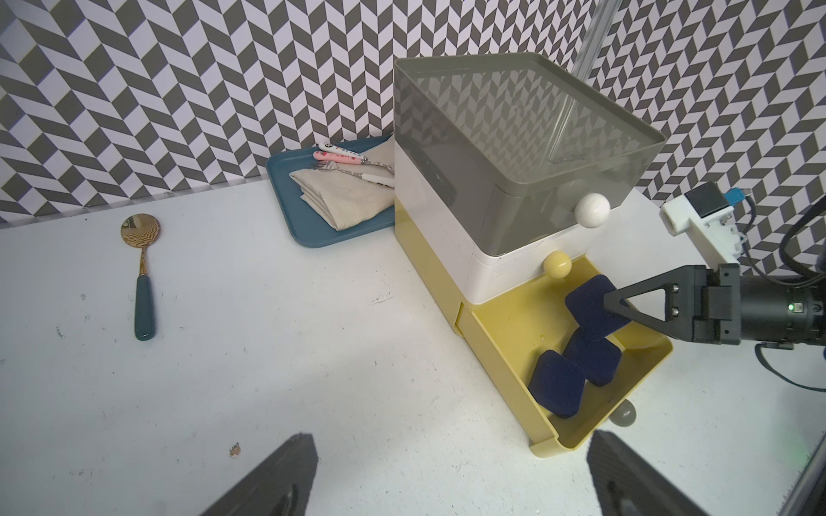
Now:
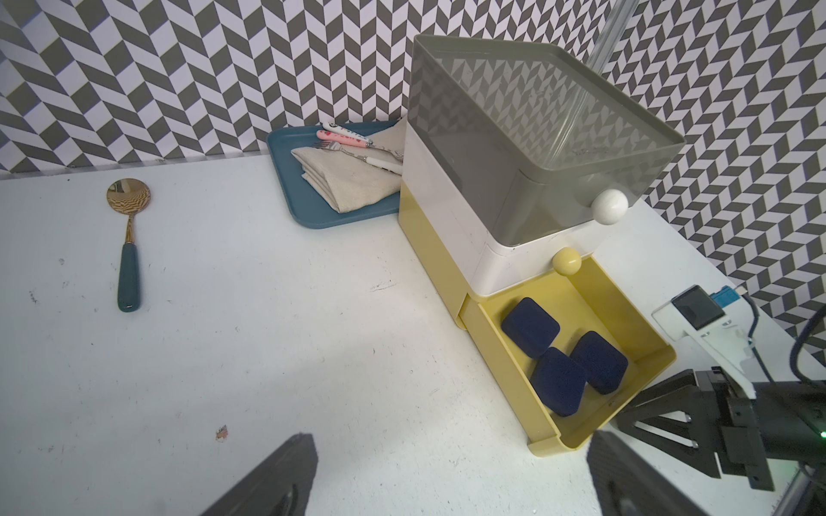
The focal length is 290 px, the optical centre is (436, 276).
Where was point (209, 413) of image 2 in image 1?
[222, 431]
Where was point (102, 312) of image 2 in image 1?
[121, 342]
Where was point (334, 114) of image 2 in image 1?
[329, 134]
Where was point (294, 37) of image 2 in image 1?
[285, 67]
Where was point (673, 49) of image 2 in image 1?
[660, 40]
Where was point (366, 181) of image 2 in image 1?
[362, 197]
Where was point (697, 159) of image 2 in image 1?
[693, 148]
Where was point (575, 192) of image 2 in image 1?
[557, 198]
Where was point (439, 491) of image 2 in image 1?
[443, 496]
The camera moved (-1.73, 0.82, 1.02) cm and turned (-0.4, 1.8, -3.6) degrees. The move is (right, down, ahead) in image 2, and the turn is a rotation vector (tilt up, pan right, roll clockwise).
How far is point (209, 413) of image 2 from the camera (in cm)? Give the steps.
Same point in image 1: (222, 431)
Lens distortion: small, but non-square pixels can throw off triangulation
Depth: about 26.5 cm
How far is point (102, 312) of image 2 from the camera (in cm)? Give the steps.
Same point in image 1: (121, 342)
Lens distortion: small
Without the rotation = (121, 342) rotated by (0.4, -1.8, 3.6) degrees = (97, 321)
Disparity in y = 321 - 312 = 9 px, too small to triangulate
Depth: about 29.4 cm
